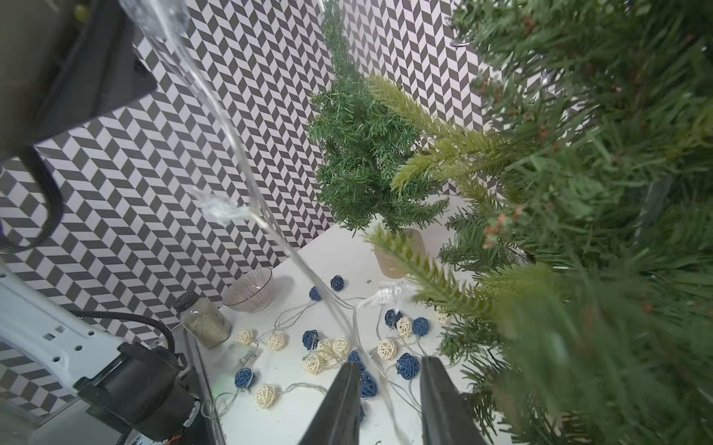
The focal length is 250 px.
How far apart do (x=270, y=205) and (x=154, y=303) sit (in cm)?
35.6

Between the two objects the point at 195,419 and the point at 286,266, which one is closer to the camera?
the point at 195,419

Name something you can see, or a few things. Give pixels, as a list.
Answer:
- string light (301, 265)

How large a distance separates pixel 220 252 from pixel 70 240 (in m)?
0.273

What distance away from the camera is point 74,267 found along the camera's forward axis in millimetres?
512

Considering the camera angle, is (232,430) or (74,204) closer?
(232,430)

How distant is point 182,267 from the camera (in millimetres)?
635

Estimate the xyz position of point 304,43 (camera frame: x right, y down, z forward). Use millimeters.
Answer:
(-159, -471, 694)

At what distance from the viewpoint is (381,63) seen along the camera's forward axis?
706mm

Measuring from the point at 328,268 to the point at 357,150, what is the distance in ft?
0.984

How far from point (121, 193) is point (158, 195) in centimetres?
6.1

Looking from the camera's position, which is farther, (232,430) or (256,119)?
(256,119)

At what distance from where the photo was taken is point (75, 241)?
0.508 metres

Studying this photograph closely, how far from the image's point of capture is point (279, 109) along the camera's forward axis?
693 mm

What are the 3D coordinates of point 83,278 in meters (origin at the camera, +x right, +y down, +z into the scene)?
(-0.587, 0.105, 0.524)

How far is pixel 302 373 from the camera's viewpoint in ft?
1.298

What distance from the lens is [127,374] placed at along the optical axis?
29.6cm

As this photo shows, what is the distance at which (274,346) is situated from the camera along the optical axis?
17.51 inches
